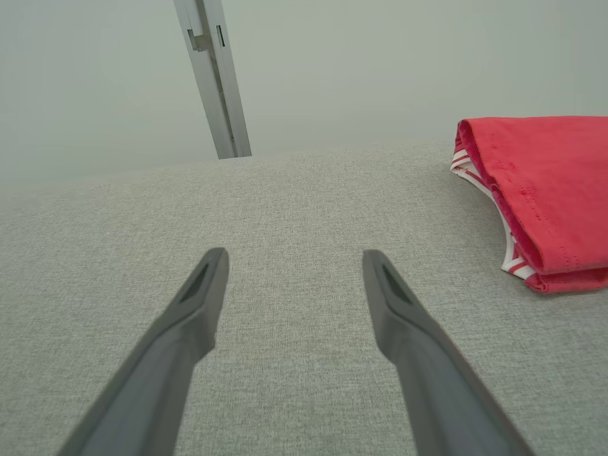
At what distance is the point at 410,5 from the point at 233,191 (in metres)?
0.512

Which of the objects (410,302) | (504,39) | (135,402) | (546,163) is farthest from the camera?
(504,39)

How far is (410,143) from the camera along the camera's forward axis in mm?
427

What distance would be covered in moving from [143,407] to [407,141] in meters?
0.429

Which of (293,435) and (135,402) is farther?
(293,435)

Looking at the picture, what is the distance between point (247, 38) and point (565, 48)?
602 mm

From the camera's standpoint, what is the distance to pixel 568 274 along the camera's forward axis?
0.205m

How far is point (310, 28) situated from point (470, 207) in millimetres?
498

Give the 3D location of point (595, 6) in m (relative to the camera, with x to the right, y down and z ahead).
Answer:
(0.529, -0.401, 0.620)

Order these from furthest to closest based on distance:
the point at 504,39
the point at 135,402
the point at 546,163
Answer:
the point at 504,39 → the point at 546,163 → the point at 135,402

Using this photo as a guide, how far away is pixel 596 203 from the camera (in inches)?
8.40

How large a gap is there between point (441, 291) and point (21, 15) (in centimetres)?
81.7

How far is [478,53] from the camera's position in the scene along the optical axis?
65.6cm

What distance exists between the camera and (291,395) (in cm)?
17.7

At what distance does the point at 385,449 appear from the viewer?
0.513 ft

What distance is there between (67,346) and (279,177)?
0.791ft

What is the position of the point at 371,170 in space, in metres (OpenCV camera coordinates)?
(0.070, -0.060, 0.359)

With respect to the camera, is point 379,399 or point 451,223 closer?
point 379,399

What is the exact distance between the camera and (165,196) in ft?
1.175

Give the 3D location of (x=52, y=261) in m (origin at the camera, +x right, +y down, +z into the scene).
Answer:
(-0.220, 0.030, 0.283)

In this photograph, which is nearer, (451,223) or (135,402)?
(135,402)

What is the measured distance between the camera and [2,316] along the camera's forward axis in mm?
238

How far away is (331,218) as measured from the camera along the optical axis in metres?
0.290
